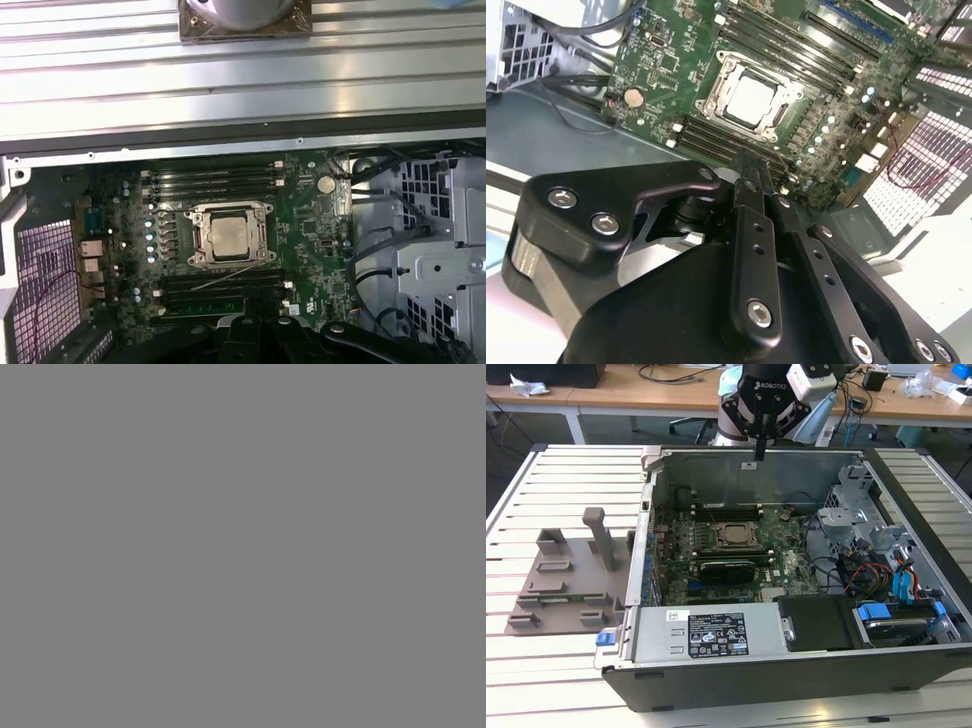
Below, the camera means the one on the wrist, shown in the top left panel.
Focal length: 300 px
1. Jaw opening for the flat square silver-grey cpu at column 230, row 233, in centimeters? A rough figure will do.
About 4 centimeters, judging by the image.
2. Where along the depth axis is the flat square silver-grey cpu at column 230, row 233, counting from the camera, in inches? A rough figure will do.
Roughly 14 inches.
